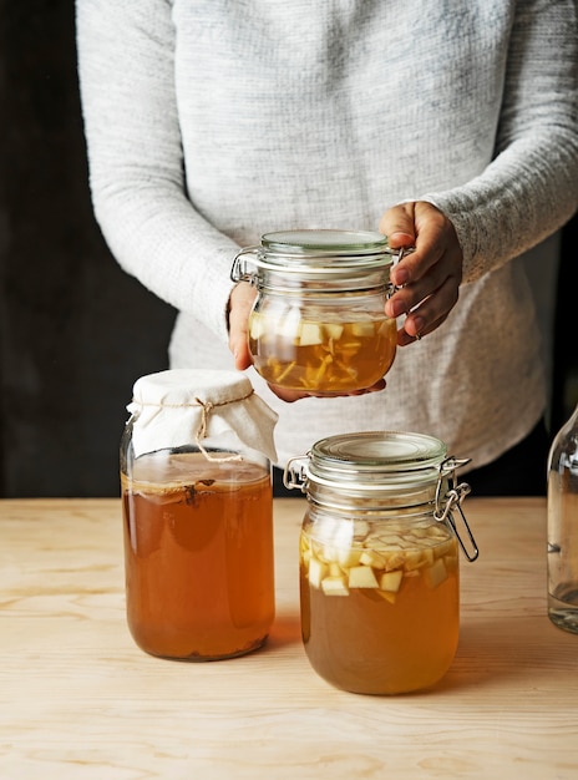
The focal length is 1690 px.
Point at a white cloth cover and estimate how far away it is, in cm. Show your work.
Pixel: (199, 410)
Edges: (127, 406), (277, 415)
Size in the image = sqrt((277 - 127)**2 + (415 - 406)**2) = 150 px
Actual size ~ 10.3 cm
Depth = focal length * actual size / size in the image = 1690 * 10.3 / 150 = 116.0 cm
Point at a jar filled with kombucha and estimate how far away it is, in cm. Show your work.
Pixel: (198, 515)
Edges: (196, 373), (201, 659)
Size in the image = sqrt((201 - 196)**2 + (659 - 373)**2) = 286 px
Actual size ~ 19.8 cm
Depth = focal length * actual size / size in the image = 1690 * 19.8 / 286 = 117.0 cm
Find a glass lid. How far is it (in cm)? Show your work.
Pixel: (325, 242)
Edges: (262, 242), (388, 243)
Size in the image = sqrt((388 - 262)**2 + (243 - 242)**2) = 126 px
Actual size ~ 8.6 cm
Depth = focal length * actual size / size in the image = 1690 * 8.6 / 126 = 115.3 cm
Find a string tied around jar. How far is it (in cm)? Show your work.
Pixel: (204, 426)
Edges: (212, 401), (216, 462)
Size in the image = sqrt((216 - 212)**2 + (462 - 401)**2) = 61 px
Actual size ~ 4.2 cm
Depth = focal length * actual size / size in the image = 1690 * 4.2 / 61 = 116.4 cm
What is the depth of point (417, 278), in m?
1.241
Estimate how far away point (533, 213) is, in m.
1.487
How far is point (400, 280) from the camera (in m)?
1.207
